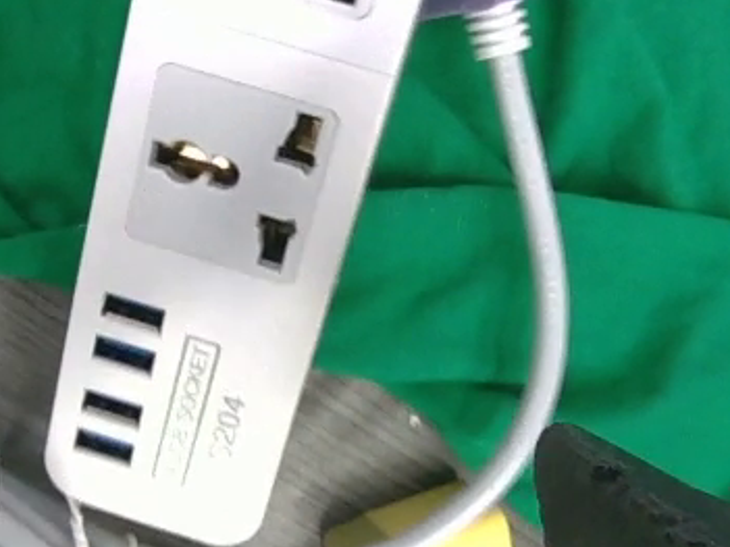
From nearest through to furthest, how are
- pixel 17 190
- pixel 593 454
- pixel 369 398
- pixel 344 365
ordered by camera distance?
1. pixel 593 454
2. pixel 17 190
3. pixel 344 365
4. pixel 369 398

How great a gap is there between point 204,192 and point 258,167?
11mm

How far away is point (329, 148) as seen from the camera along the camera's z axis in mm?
165

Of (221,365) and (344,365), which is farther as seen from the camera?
(344,365)

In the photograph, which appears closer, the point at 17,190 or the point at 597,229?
the point at 17,190

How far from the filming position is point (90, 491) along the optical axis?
0.604ft

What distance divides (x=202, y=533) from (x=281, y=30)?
0.10 meters

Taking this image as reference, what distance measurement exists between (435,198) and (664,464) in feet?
0.30

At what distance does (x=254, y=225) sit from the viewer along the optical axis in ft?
0.55

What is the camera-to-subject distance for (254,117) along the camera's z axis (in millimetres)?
163

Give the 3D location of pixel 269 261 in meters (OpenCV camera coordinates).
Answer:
(-0.018, -0.002, 0.170)

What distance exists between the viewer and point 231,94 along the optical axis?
0.16m

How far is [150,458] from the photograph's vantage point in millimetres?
180

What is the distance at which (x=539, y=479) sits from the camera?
149mm

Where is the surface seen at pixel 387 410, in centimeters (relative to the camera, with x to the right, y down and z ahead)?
(0.6, 3.8, 24.5)

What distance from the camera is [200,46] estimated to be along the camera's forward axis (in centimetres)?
16.0

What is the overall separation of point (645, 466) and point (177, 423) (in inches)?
3.69

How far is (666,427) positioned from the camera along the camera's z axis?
23.2 cm

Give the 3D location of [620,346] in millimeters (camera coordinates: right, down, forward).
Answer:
(63, 18, 229)

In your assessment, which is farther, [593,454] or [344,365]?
[344,365]

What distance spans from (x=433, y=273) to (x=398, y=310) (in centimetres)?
1.2

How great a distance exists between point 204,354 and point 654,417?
119 millimetres

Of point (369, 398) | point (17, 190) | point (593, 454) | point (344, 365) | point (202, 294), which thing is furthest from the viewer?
point (369, 398)
